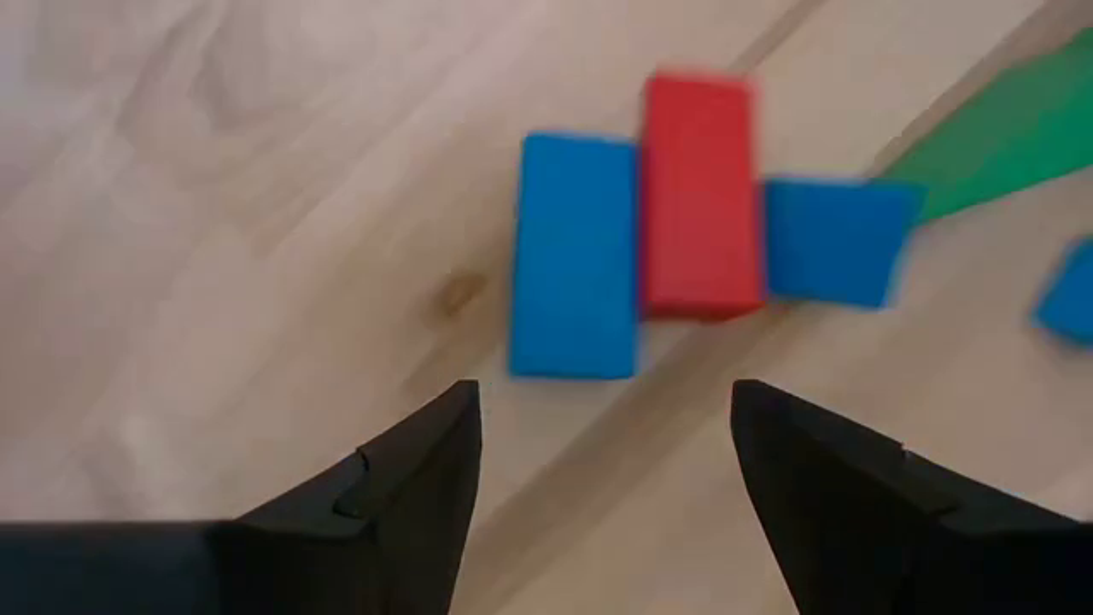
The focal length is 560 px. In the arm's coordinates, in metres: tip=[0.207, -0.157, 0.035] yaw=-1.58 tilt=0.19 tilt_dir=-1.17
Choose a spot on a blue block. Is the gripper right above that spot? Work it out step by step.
Blue block: at (574, 275)
Where the gripper would land: (583, 378)
Offset right in the picture ≈ 0.000 m
Offset up in the picture ≈ 0.022 m
Picture right, in the arm's axes = (cos(yaw), sin(yaw)) = (cos(-1.58), sin(-1.58)) = (-0.009, -1.000)
Picture up, in the arm's axes = (-sin(yaw), cos(yaw)) = (1.000, -0.009)
Move = offset right × picture right + offset up × picture up = 0.000 × (-0.009, -1.000) + 0.022 × (1.000, -0.009) = (0.022, 0.000) m
New position = tip + move = (0.207, -0.157) + (0.022, 0.000) = (0.229, -0.157) m
Length of the move = √(0.022² + 0.000²) = 0.022 m
Lined up (within 0.02 m)? 0.022 ≥ 0.02, so no
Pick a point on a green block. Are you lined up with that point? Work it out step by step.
Green block: at (1011, 142)
Where the gripper would land: (583, 378)
Offset right in the picture ≈ 0.109 m
Offset up in the picture ≈ 0.051 m
Picture right, in the arm's axes = (cos(yaw), sin(yaw)) = (cos(-1.58), sin(-1.58)) = (-0.009, -1.000)
Picture up, in the arm's axes = (-sin(yaw), cos(yaw)) = (1.000, -0.009)
Move = offset right × picture right + offset up × picture up = 0.109 × (-0.009, -1.000) + 0.051 × (1.000, -0.009) = (0.050, -0.109) m
New position = tip + move = (0.207, -0.157) + (0.050, -0.109) = (0.257, -0.266) m
Length of the move = √(0.050² + (-0.109)²) = 0.120 m
Lined up (within 0.02 m)? 0.120 ≥ 0.02, so no
